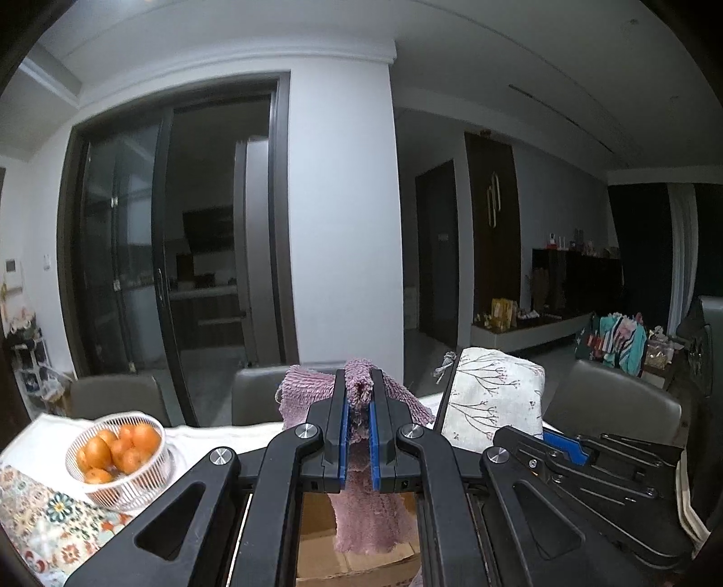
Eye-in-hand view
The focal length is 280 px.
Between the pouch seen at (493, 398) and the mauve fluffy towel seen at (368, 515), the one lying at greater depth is the pouch.
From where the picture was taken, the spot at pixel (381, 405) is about 0.3 ft away.
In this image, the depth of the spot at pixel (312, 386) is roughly 0.4 ft.
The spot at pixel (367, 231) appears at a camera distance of 4.6 ft.
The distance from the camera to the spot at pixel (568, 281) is 8.7 ft.
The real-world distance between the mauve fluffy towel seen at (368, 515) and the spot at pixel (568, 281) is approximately 11.9 ft.
